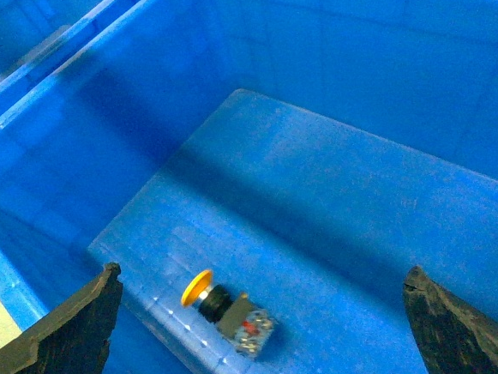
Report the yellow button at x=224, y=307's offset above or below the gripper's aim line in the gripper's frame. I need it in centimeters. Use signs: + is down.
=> 15.3
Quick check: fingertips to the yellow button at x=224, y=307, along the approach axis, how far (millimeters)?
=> 130
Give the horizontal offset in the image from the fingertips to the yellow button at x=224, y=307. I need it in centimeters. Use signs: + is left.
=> 1.5
